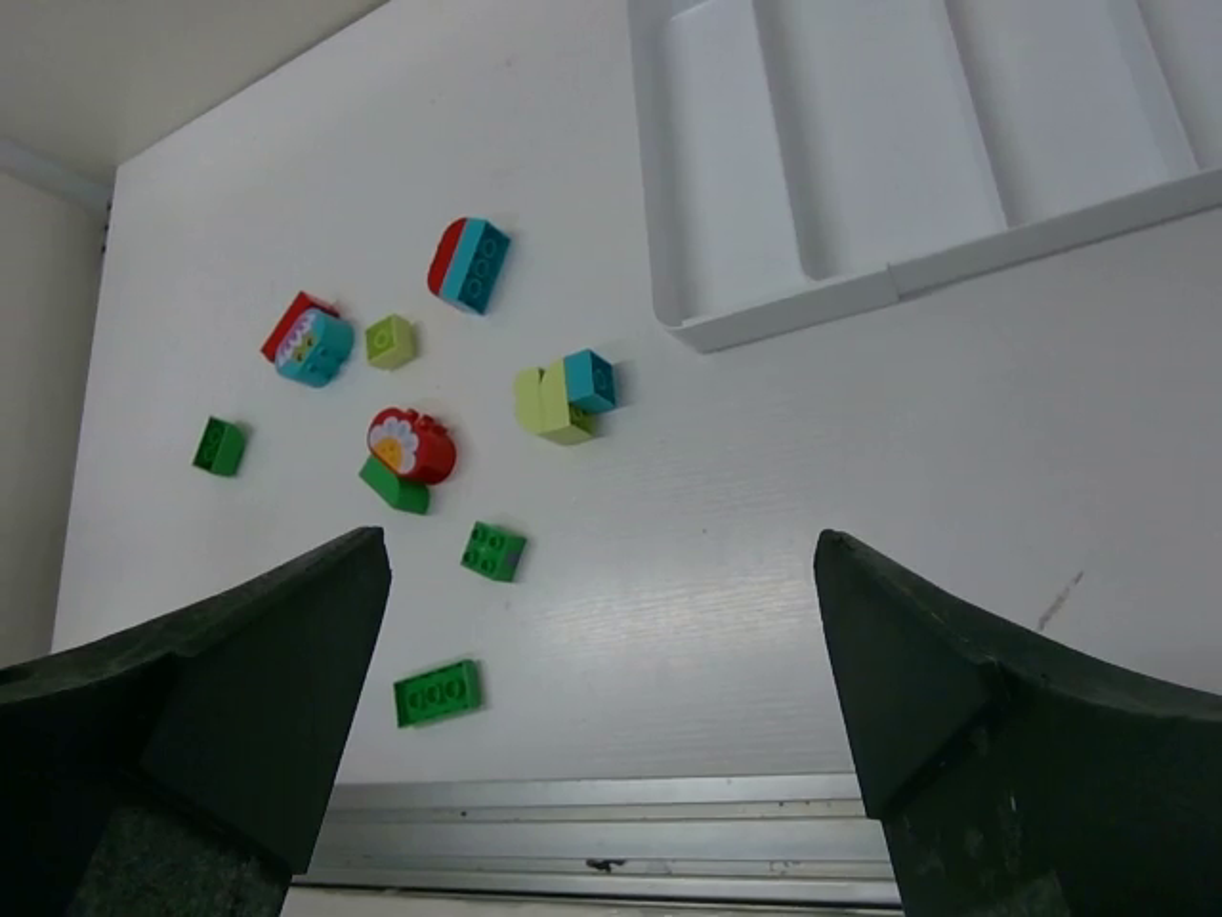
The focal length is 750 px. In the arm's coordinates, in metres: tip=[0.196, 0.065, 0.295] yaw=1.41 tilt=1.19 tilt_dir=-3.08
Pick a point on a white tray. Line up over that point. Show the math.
White tray: at (850, 157)
Where the gripper would land: (879, 614)
Gap right in the picture ≈ 0.007 m, after correcting for the viewing angle (in raw pixels, the point is left of the landing spot)
Gap up in the picture ≈ 0.271 m
Picture right, in the arm's axes = (cos(yaw), sin(yaw)) = (cos(1.41), sin(1.41)) = (0.160, 0.987)
Picture up, in the arm's axes = (-sin(yaw), cos(yaw)) = (-0.987, 0.160)
Move = gap right × picture right + gap up × picture up = 0.007 × (0.160, 0.987) + 0.271 × (-0.987, 0.160) = (-0.266, 0.050) m
New position = tip + move = (0.196, 0.065) + (-0.266, 0.050) = (-0.070, 0.115) m
Distance to move = √((-0.266)² + 0.050²) = 0.271 m
Lined up to begin with (within 0.02 m)? 0.271 ≥ 0.02, so no
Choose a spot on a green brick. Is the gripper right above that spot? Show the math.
Green brick: at (447, 692)
Where the gripper would land: (879, 614)
Gap right in the picture ≈ -0.278 m
Gap up in the picture ≈ -0.046 m
Picture right, in the arm's axes = (cos(yaw), sin(yaw)) = (cos(1.41), sin(1.41)) = (0.160, 0.987)
Picture up, in the arm's axes = (-sin(yaw), cos(yaw)) = (-0.987, 0.160)
Move = gap right × picture right + gap up × picture up = -0.278 × (0.160, 0.987) + (-0.046) × (-0.987, 0.160) = (0.001, -0.282) m
New position = tip + move = (0.196, 0.065) + (0.001, -0.282) = (0.197, -0.217) m
Distance to move = √(0.001² + (-0.282)²) = 0.282 m
Lined up (within 0.02 m)? 0.282 ≥ 0.02, so no
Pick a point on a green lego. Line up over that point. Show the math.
Green lego: at (493, 549)
Where the gripper would land: (879, 614)
Gap right in the picture ≈ -0.237 m
Gap up in the picture ≈ 0.046 m
Picture right, in the arm's axes = (cos(yaw), sin(yaw)) = (cos(1.41), sin(1.41)) = (0.160, 0.987)
Picture up, in the arm's axes = (-sin(yaw), cos(yaw)) = (-0.987, 0.160)
Move = gap right × picture right + gap up × picture up = -0.237 × (0.160, 0.987) + 0.046 × (-0.987, 0.160) = (-0.083, -0.227) m
New position = tip + move = (0.196, 0.065) + (-0.083, -0.227) = (0.113, -0.162) m
Distance to move = √((-0.083)² + (-0.227)²) = 0.242 m
Lined up to begin with (within 0.02 m)? 0.242 ≥ 0.02, so no
